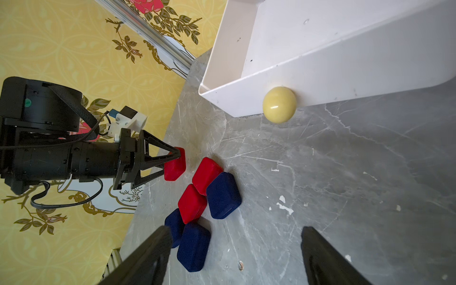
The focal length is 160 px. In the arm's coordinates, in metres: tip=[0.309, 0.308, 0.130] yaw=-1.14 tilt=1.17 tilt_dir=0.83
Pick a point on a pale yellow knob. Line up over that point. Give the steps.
Pale yellow knob: pixel (279, 104)
Where the gripper would land: (311, 242)
Offset right in the picture: about 0.035 m (as if seen from straight overhead; perspective puts the point's pixel left of the landing spot)
Offset up in the picture: about 0.086 m
Picture right, in the arm's axes = (cos(yaw), sin(yaw)) = (cos(-1.14), sin(-1.14)) = (0.418, -0.909)
Picture up, in the arm's axes = (-sin(yaw), cos(yaw)) = (0.909, 0.418)
Move = offset right * picture right + offset up * picture up = 0.035 * (0.418, -0.909) + 0.086 * (0.909, 0.418) = (0.093, 0.004) m
Target = tip + move = (0.309, 0.308) + (0.093, 0.004) = (0.402, 0.312) m
Length of the move = sqrt(0.093^2 + 0.004^2) = 0.093 m
Already lined up (within 0.02 m)? 0.093 >= 0.02, so no
